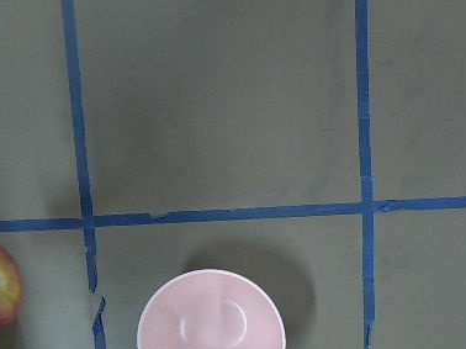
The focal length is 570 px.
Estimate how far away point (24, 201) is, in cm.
49.3
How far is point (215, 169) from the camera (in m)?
0.491
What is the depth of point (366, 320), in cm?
51.4
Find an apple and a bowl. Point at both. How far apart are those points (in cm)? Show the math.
Apple: at (0, 296), depth ≈ 43.3 cm
Bowl: at (210, 343), depth ≈ 51.2 cm
Difference in the image plane ≈ 15.5 cm
Depth difference = 51.2 - 43.3 = 7.9 cm
Total distance = √(difference in the image plane² + depth difference²) = √(15.5² + 7.9²) = 17.4 cm
